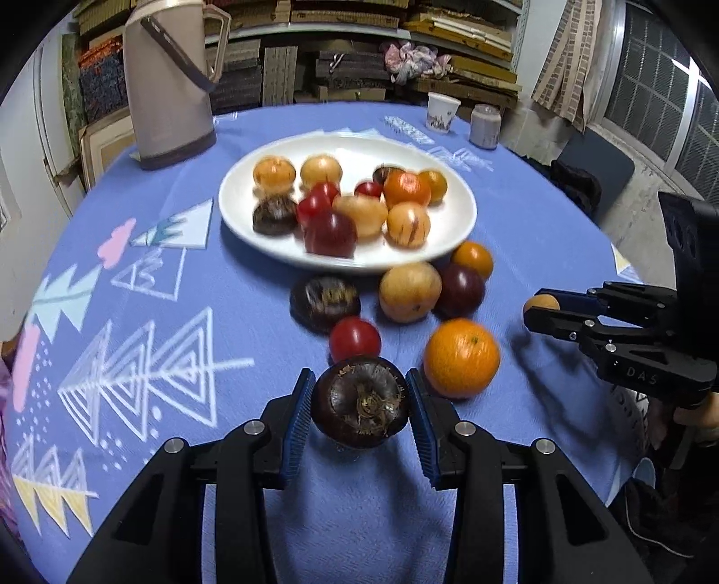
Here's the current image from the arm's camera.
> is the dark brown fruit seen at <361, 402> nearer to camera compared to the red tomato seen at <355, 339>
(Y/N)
Y.
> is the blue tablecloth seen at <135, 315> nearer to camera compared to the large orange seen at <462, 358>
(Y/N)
N.
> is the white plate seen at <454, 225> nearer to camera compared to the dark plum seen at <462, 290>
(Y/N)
N.
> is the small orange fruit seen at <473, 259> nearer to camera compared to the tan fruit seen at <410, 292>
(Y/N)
N.
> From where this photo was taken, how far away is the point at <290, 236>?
I'd estimate 22.9 cm.
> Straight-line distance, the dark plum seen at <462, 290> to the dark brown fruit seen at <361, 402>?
approx 11.7 cm
